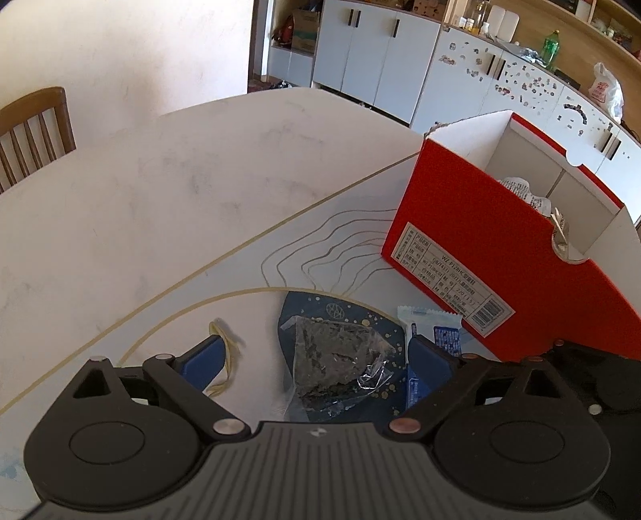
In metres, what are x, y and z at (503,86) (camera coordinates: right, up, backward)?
(1.001, 1.035, -1.147)

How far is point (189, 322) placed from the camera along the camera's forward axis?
8.33 inches

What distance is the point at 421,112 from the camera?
5.414ft

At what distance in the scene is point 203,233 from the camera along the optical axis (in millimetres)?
268

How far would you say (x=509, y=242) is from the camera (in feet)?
0.552

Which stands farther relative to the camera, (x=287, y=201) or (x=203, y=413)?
(x=287, y=201)

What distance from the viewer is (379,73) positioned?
168.8cm

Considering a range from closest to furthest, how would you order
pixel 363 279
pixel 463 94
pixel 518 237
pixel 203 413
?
1. pixel 203 413
2. pixel 518 237
3. pixel 363 279
4. pixel 463 94

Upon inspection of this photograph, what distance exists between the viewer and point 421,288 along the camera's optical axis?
25.0cm

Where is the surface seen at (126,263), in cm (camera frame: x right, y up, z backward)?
(-17.3, 1.5, -23.8)

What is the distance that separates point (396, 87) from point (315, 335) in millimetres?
2034

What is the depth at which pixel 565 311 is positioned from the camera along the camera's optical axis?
0.506ft

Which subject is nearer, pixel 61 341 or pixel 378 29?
pixel 61 341

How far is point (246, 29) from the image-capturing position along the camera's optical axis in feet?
2.513

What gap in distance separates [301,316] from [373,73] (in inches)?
83.54

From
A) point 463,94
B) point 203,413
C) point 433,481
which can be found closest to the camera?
point 433,481

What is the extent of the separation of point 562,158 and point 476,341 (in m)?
0.297

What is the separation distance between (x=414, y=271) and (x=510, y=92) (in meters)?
1.631

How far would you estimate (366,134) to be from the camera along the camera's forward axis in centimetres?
42.2

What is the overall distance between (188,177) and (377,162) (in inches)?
9.42

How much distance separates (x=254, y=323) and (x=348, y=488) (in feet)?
0.588

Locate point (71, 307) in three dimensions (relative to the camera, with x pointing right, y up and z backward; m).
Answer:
(-0.216, -0.025, -0.202)

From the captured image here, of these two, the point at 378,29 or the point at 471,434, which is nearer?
the point at 471,434
